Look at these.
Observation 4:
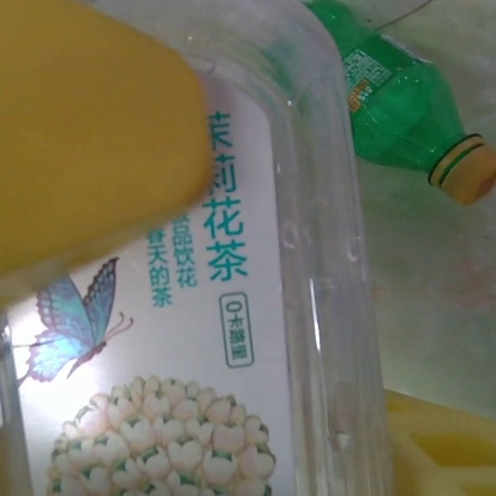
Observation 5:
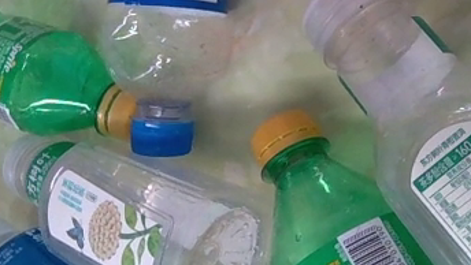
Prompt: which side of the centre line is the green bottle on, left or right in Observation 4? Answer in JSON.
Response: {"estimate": "right"}

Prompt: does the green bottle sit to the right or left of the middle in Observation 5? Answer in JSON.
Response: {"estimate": "left"}

